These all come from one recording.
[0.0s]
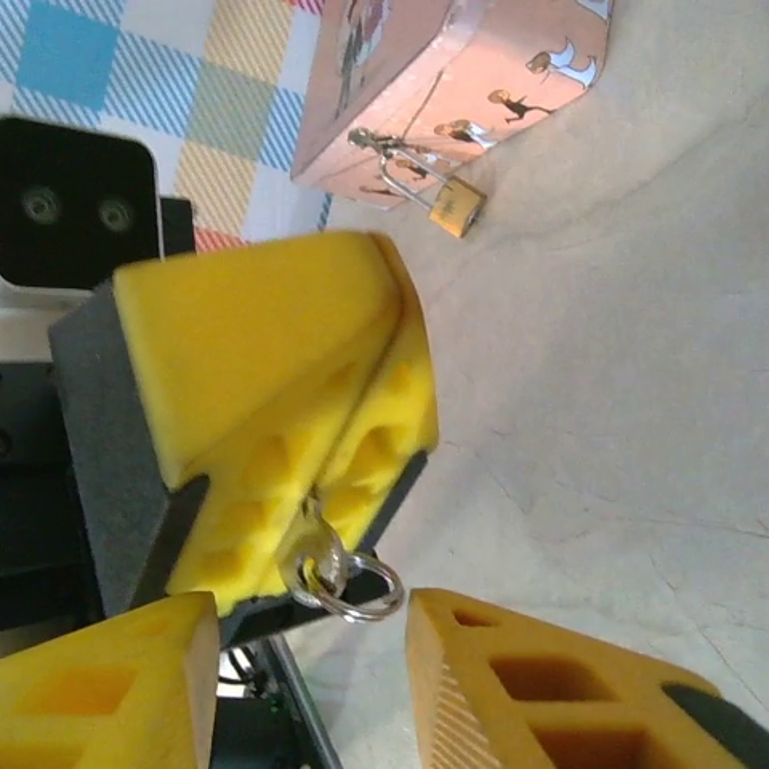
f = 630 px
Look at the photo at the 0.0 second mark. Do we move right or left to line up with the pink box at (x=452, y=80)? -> Right.
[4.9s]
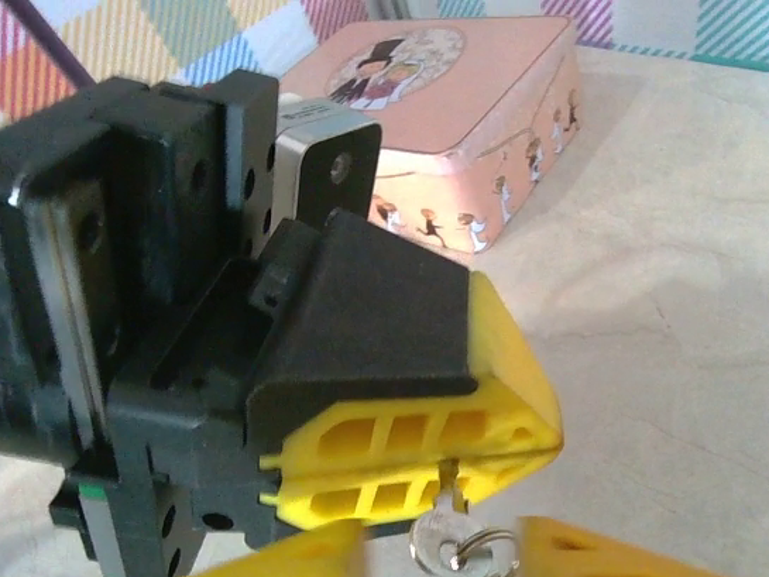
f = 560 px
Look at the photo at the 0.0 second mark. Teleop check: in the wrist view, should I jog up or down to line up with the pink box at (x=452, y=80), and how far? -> 71 mm up.
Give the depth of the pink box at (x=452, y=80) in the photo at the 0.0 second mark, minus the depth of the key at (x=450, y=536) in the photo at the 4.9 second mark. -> 220 mm.
